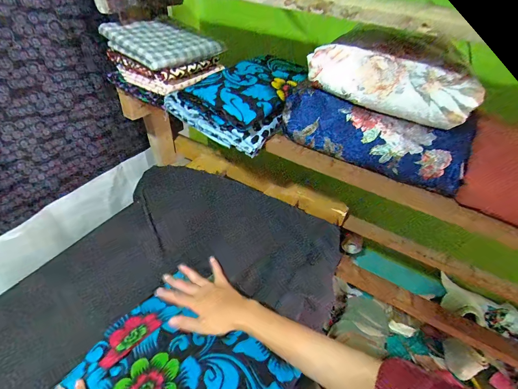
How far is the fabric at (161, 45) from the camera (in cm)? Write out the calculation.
Opposite edges: (109, 47), (221, 43)
Physical size ≈ 23.7 cm
Size in the image = sqrt((221 - 109)^2 + (47 - 43)^2) = 112 px
Focal length ≈ 270 px
Distance from the camera = focal length * physical size / size in the image = 270 * 23.7 / 112 = 57.1 cm
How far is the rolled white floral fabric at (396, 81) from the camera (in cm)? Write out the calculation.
Opposite edges: (307, 56), (480, 105)
Physical size ≈ 26.2 cm
Size in the image = sqrt((480 - 307)^2 + (105 - 56)^2) = 180 px
Distance from the camera = focal length * physical size / size in the image = 270 * 26.2 / 180 = 39.3 cm
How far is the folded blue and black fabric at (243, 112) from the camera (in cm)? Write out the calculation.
Opposite edges: (165, 96), (262, 148)
Physical size ≈ 22.4 cm
Size in the image = sqrt((262 - 165)^2 + (148 - 96)^2) = 110 px
Distance from the camera = focal length * physical size / size in the image = 270 * 22.4 / 110 = 55.0 cm
